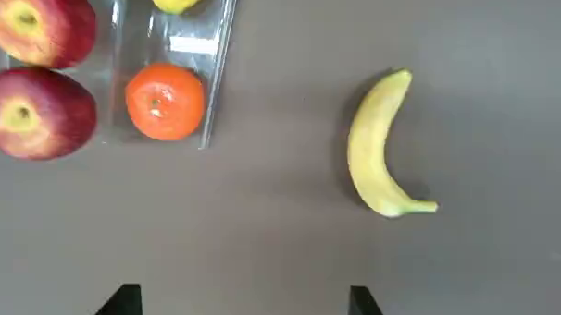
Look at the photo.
Determine the lateral and vertical displacement of the end effector required to align it with the banana at (380,146) in the tool frame. (Unit: inches) Right by 5 inches, up by 2 inches.
Would the gripper still be short of the banana at (380,146) after advancing 6 inches in the direction it points? Yes or no? Yes.
